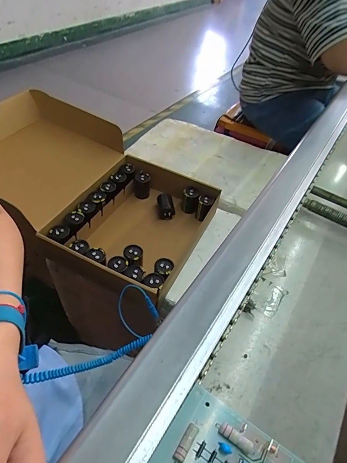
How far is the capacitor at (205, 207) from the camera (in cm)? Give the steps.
Opposite edges: (209, 196), (196, 219)
Actual span ≈ 5.8 cm
Apparent span = √((209 − 196)² + (219 − 196)²) = 26 px
Focal length ≈ 310 px
Depth = focal length × actual span ÷ apparent span = 310 × 5.8 ÷ 26 = 69.2 cm
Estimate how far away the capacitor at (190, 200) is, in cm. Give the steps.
Opposite edges: (193, 187), (186, 213)
Actual span ≈ 6.2 cm
Apparent span = √((193 − 186)² + (213 − 187)²) = 27 px
Depth = focal length × actual span ÷ apparent span = 310 × 6.2 ÷ 27 = 71.2 cm
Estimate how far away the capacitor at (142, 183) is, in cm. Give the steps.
Opposite edges: (142, 171), (141, 199)
Actual span ≈ 6.5 cm
Apparent span = √((142 − 141)² + (199 − 171)²) = 28 px
Depth = focal length × actual span ÷ apparent span = 310 × 6.5 ÷ 28 = 72.0 cm
